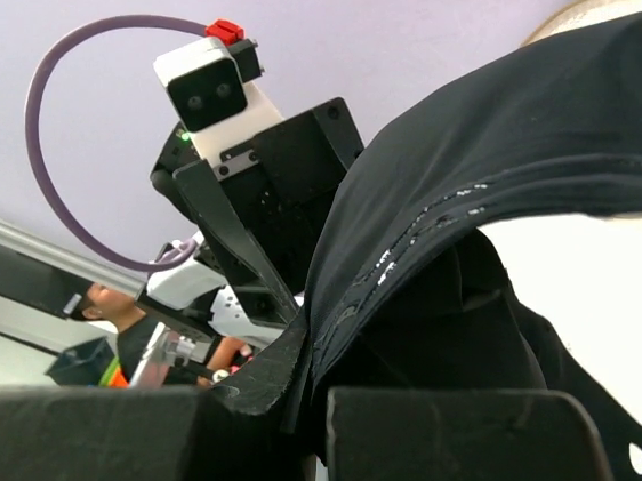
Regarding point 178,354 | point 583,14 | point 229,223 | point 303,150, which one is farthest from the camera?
point 178,354

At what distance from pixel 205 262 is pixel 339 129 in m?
0.25

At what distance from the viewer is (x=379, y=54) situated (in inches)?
28.08

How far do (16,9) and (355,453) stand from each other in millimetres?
849

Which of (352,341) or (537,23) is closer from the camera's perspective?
(352,341)

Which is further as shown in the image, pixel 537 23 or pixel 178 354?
pixel 178 354

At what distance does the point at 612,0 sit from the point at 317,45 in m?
0.43

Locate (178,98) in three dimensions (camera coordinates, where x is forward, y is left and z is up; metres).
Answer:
(0.259, 0.080, 0.080)

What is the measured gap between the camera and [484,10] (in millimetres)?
692

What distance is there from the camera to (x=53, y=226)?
0.79 meters

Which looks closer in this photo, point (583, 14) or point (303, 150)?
point (303, 150)

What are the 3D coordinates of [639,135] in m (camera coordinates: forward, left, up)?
(0.094, -0.069, 0.023)

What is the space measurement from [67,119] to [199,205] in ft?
1.90

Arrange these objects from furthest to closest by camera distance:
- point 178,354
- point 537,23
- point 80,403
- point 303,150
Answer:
point 178,354, point 537,23, point 303,150, point 80,403

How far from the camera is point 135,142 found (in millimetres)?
722

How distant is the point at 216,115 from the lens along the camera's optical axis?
10.97 inches

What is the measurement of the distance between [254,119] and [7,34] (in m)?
0.62

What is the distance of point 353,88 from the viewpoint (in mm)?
732

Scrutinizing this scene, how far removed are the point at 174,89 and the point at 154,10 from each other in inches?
20.60

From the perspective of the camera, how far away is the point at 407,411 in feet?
0.10

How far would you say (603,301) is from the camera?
40.1 cm

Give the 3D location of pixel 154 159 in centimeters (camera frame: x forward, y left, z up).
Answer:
(73.2, 26.5, 12.9)

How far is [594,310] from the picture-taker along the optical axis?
0.41 m
